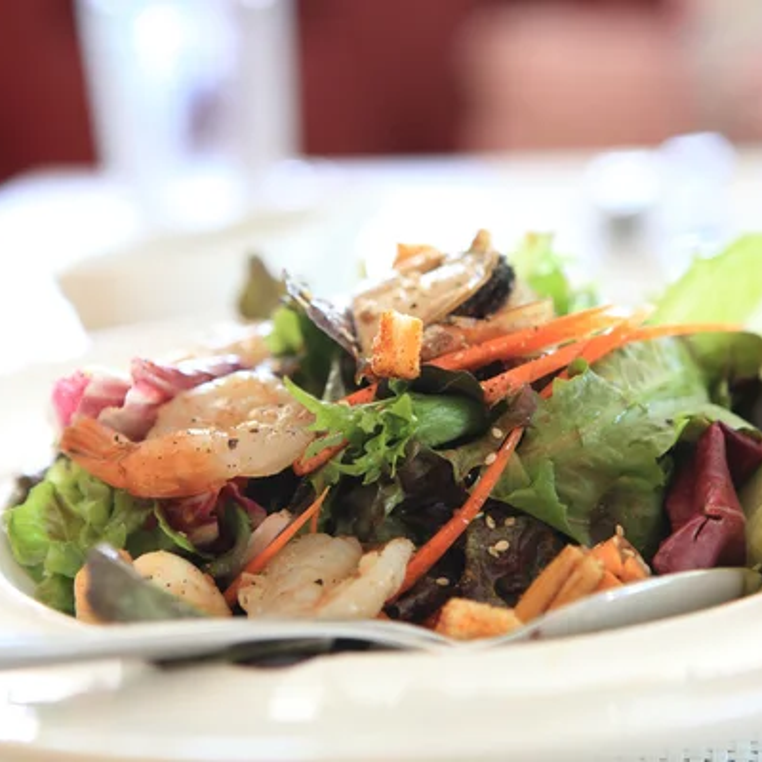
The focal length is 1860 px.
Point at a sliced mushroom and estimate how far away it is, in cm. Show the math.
Position in the image: (423, 292)
Endpoints: (355, 320), (500, 260)
Size in pixels = sqrt((500 - 355)^2 + (320 - 260)^2) = 157 px
Physical size ≈ 3.5 cm
Distance from the camera = focal length * physical size / size in pixels = 1860 * 3.5 / 157 = 41.5 cm
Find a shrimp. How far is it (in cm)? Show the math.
Position in the image: (199, 439)
Endpoints: (77, 463), (311, 416)
Size in pixels = sqrt((311 - 77)^2 + (463 - 416)^2) = 239 px
Physical size ≈ 5.0 cm
Distance from the camera = focal length * physical size / size in pixels = 1860 * 5.0 / 239 = 38.9 cm
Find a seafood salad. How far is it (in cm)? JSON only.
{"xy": [522, 427], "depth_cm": 39.1}
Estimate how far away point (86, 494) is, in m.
0.405
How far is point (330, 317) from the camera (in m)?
0.408
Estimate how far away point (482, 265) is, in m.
0.416
